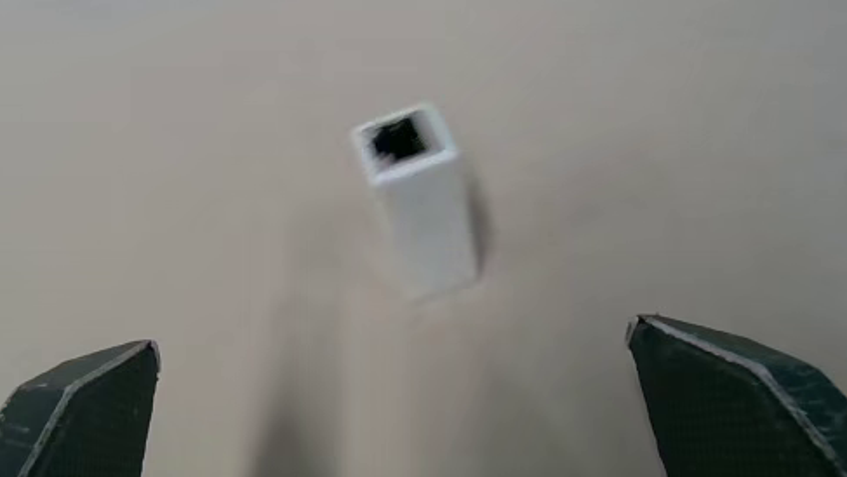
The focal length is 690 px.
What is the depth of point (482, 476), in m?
0.115
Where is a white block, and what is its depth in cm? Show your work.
Pixel: (409, 155)
Edges: (393, 113), (458, 285)
Size in pixels = √((458 - 393)² + (285 - 113)²) = 184 px
True size ≈ 3.8 cm
Distance = focal length × true size / size in pixels = 690 × 3.8 / 184 = 14.2 cm
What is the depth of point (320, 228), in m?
0.163
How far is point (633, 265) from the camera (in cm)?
13.1
